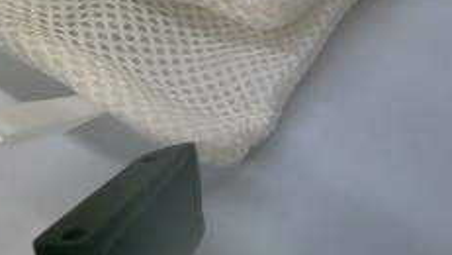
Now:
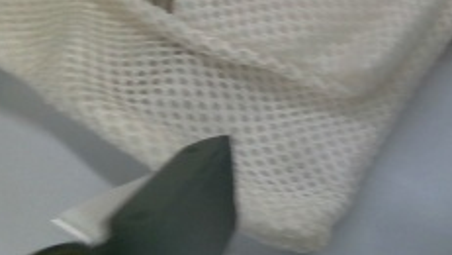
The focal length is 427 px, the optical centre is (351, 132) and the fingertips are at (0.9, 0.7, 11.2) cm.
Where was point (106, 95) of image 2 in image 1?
[31, 24]
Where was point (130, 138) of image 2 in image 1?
[52, 60]
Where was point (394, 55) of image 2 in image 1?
out of view
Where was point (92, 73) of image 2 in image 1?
[18, 5]
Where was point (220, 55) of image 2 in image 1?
out of view
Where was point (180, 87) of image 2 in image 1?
[109, 20]
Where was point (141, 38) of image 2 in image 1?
out of view
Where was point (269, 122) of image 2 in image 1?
[196, 55]
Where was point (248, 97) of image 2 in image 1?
[177, 32]
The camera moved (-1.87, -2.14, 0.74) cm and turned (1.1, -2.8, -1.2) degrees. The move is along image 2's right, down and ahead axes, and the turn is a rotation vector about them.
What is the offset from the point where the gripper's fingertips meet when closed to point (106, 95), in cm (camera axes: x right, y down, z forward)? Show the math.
Same point in image 1: (31, 24)
Lens distortion: small
Corrected for the turn = (31, 24) rotated by (-1.1, 2.8, 1.2) degrees = (66, 30)
Parallax in y = 30 - 95 = -65 px
Pixels from centre = 30 - 132 = -102 px
Depth = (focal length × move down - pixels from centre × move ahead) / parallax = (427 × (-2.14) - (-102) × 0.74) / (-65) = (-913.78 - (-75.48)) / (-65) = -838.3 / (-65) = 12.9 cm
Right of the camera = (x - centre x) × depth / focal length = (106 - 351) × 12.9 / 427 = -7.4 cm
Down from the camera = (y - centre y) × depth / focal length = (95 - 132) × 12.9 / 427 = -1.1 cm
From the fingertips = (right, down, depth) - fingertips = (-7.4, -1.1, 12.9) - (0.9, 0.7, 11.2) = (-8.3, -1.8, 1.7) cm
Between the fingers? no
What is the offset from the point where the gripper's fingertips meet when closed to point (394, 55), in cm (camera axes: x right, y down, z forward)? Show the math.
Same point in image 1: out of view, so can't triangulate
Estimated depth ≈ 13.3 cm
Right of the camera = (x - centre x) × depth / focal length = (394 - 351) × 13.3 / 427 = 1.3 cm
Down from the camera = (y - centre y) × depth / focal length = (55 - 132) × 13.3 / 427 = -2.4 cm
From the fingertips = (right, down, depth) - fingertips = (1.3, -2.4, 13.3) - (0.9, 0.7, 11.2) = (0.4, -3.1, 2.1) cm
Between the fingers? no
